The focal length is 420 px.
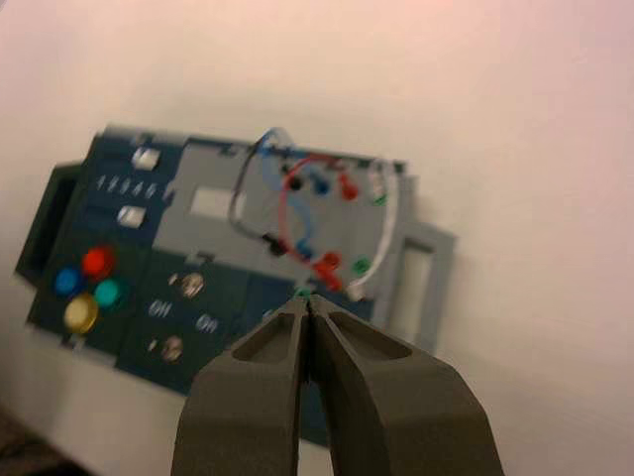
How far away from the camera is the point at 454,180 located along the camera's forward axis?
35.5 cm

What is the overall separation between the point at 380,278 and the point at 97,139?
12.41 inches

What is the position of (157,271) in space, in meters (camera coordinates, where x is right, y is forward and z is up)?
(-0.138, 0.354, -0.029)

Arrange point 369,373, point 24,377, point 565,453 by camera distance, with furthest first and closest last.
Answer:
point 24,377 > point 565,453 > point 369,373

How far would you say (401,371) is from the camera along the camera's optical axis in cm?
8.3

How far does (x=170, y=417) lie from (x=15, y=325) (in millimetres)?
236

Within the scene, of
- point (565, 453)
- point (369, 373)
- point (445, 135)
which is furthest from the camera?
point (445, 135)

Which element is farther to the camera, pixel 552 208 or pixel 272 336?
pixel 552 208

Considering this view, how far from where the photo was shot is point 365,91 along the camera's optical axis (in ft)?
1.308

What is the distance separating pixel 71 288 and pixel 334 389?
1.122 ft

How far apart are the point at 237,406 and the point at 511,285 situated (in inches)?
11.71

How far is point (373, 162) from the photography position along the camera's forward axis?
13.10 inches

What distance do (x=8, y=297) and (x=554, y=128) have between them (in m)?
0.592

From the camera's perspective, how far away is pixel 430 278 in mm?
316

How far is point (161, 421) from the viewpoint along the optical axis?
1.285ft

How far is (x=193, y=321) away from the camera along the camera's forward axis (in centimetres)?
33.4

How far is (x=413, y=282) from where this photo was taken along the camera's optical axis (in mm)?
331

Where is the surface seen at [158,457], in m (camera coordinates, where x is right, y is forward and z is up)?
(-0.150, 0.386, -0.208)

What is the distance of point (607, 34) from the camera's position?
357 millimetres

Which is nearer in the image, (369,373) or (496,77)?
(369,373)

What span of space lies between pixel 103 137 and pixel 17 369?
11.20 inches

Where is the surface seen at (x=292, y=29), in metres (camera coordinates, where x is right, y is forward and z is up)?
(-0.026, 0.440, 0.220)

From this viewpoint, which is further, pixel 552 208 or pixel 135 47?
pixel 135 47
